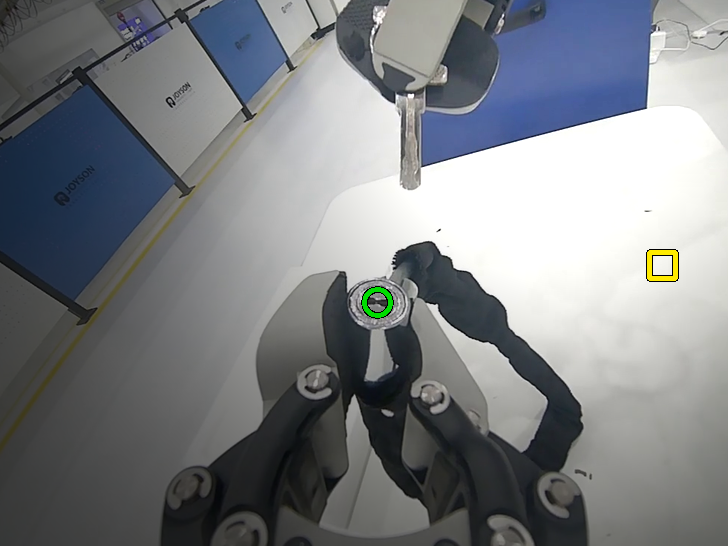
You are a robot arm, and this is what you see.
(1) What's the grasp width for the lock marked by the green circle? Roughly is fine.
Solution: 0.02 meters
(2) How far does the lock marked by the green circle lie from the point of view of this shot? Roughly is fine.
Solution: 0.11 meters
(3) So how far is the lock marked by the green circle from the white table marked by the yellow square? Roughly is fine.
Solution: 0.38 meters
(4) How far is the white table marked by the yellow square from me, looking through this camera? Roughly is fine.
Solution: 0.34 meters
